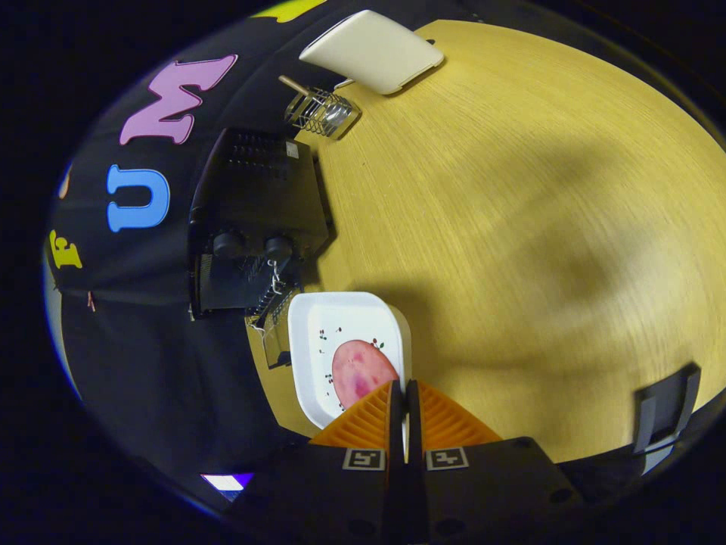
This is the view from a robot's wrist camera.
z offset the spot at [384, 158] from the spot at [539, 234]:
12.2 cm.
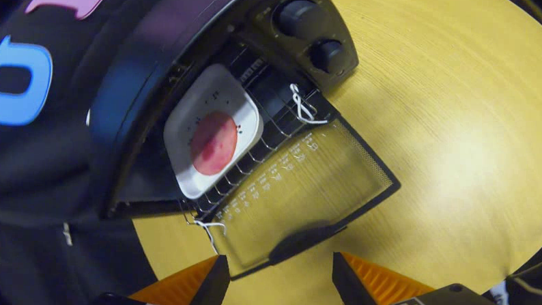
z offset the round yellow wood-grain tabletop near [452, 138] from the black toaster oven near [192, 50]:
7.0 cm.
